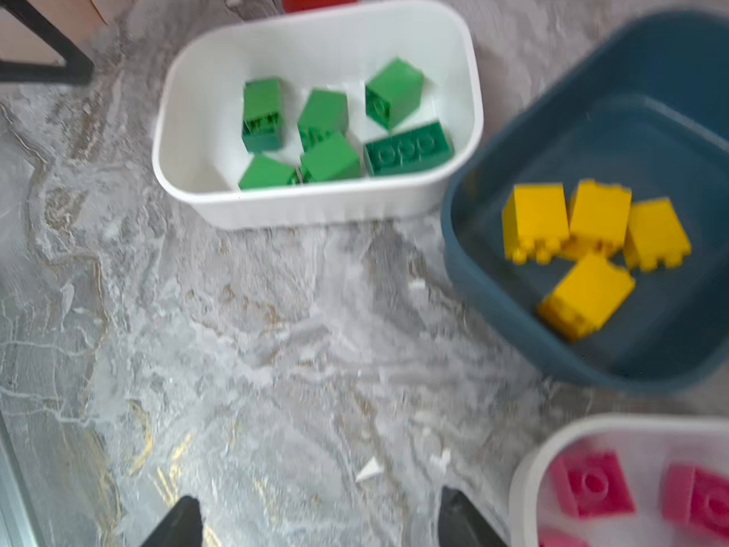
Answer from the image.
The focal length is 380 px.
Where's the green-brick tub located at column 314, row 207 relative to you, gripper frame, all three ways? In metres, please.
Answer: right 0.002, up 0.018, forward 0.218
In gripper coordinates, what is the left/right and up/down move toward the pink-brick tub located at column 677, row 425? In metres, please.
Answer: right 0.178, down 0.046
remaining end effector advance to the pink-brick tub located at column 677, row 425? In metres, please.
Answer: 0.074
